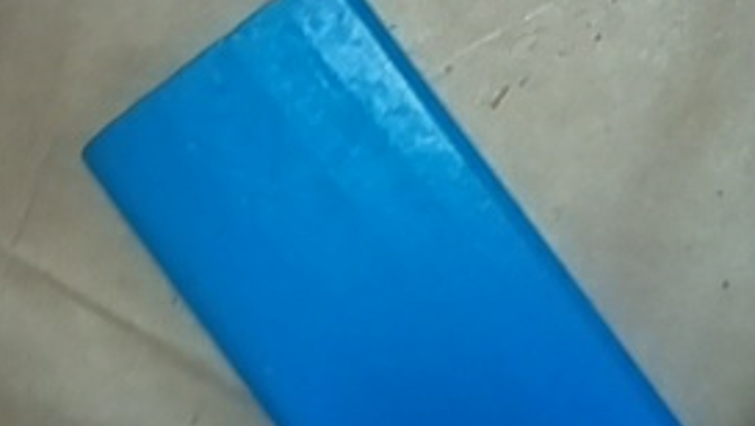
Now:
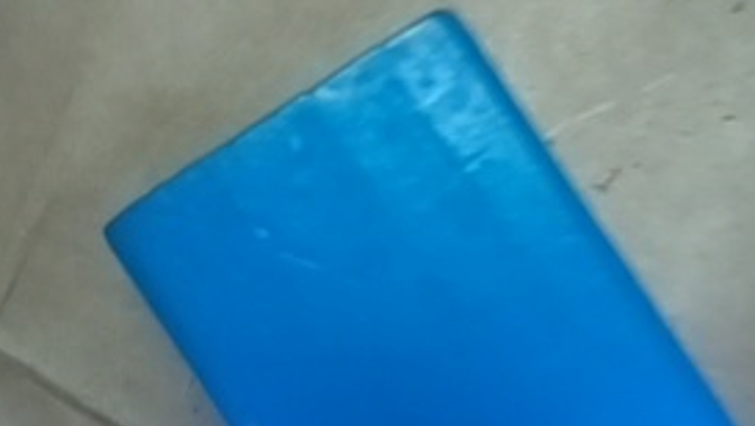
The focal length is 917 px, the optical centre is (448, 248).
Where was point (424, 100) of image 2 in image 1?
[314, 37]
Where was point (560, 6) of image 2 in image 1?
out of view
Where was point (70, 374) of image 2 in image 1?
[76, 276]
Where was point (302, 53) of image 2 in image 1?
[242, 9]
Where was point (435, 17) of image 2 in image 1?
out of view
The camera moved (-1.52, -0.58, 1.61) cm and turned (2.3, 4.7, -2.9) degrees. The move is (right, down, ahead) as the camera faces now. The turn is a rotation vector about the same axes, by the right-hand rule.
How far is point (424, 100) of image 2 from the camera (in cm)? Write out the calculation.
Match in image 1: (314, 37)
Lens distortion: small
With the camera's turn undone = (314, 37) rotated by (-2.3, -4.7, 2.9) degrees = (248, 64)
Disparity in x = 248 − 424 = -176 px
Pixels from centre = 248 − 448 = -200 px
Depth = (focal length × move right − pixels from centre × move ahead) ÷ disparity = (917 × (-1.52) − (-200) × 1.61) ÷ (-176) = (-1393.84 − (-322)) ÷ (-176) = -1071.84 ÷ (-176) = 6.1 cm
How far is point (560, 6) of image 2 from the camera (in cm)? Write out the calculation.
Match in image 1: out of view, so can't triangulate
Depth ≈ 7.5 cm
